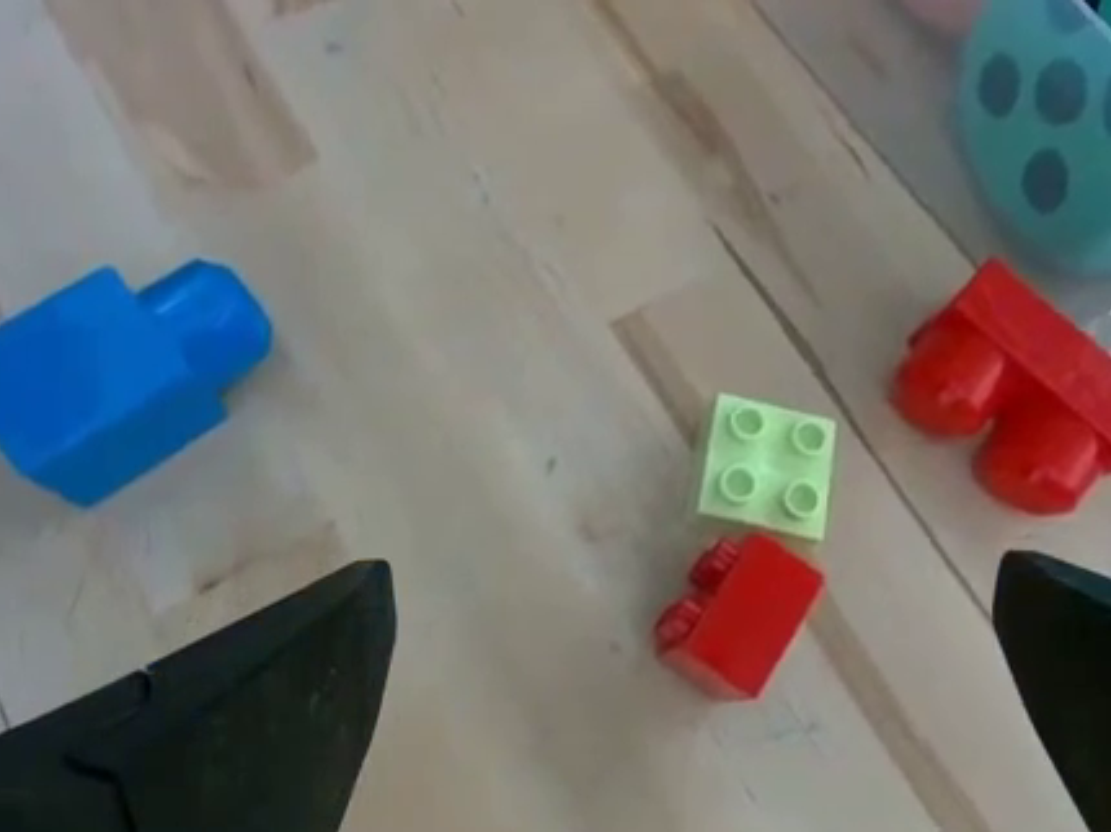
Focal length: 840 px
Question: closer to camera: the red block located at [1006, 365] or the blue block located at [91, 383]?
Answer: the blue block

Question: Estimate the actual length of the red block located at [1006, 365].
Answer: 59 mm

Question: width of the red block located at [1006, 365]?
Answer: 41 mm

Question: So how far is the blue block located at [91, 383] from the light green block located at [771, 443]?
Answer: 150 mm

